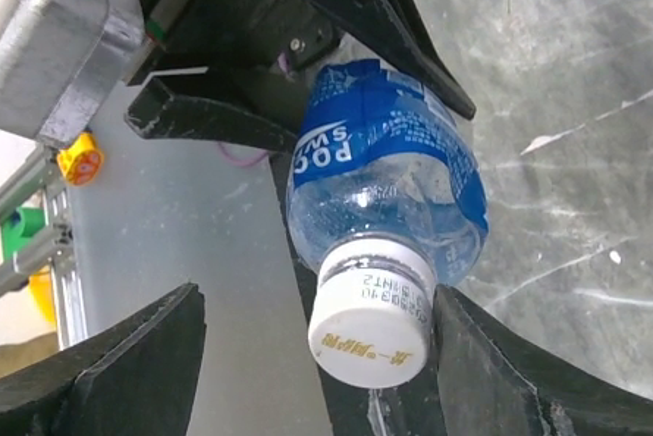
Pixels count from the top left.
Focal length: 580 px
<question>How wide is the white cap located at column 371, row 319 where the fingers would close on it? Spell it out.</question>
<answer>three centimetres</answer>
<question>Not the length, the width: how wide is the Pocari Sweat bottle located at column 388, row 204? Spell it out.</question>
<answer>six centimetres</answer>
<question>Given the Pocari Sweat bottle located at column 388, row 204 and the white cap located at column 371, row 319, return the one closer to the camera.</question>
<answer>the white cap</answer>
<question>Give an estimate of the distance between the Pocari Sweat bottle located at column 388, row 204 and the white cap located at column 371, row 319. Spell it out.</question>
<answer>four centimetres</answer>
